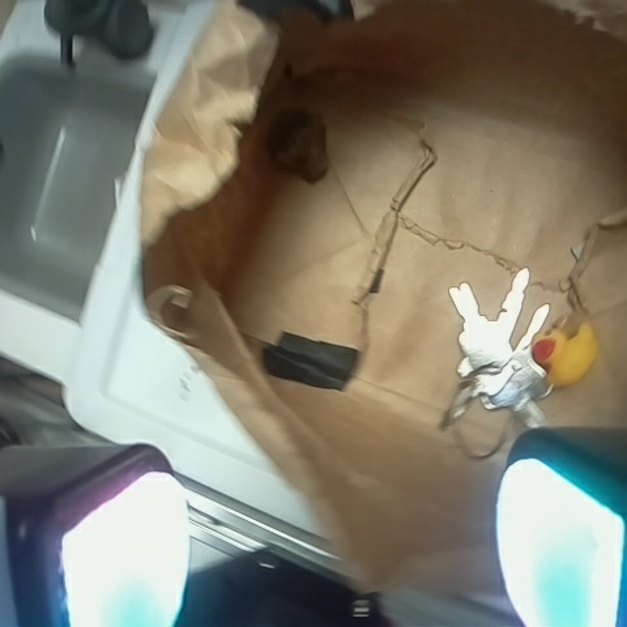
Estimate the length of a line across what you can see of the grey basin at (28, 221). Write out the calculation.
Physical size ≈ 17.6 cm
Opposite edges: (4, 288), (72, 73)
Size in the image = √((72 − 4)² + (288 − 73)²) = 225 px
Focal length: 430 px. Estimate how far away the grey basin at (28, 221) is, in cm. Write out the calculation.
Distance = focal length × physical size ÷ size in the image = 430 × 17.6 ÷ 225 = 33.6 cm
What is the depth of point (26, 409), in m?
0.314
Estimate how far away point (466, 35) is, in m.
0.201
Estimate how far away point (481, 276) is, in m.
0.238
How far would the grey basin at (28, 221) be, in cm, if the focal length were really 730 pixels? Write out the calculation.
Distance = focal length × physical size ÷ size in the image = 730 × 17.6 ÷ 225 = 57.1 cm
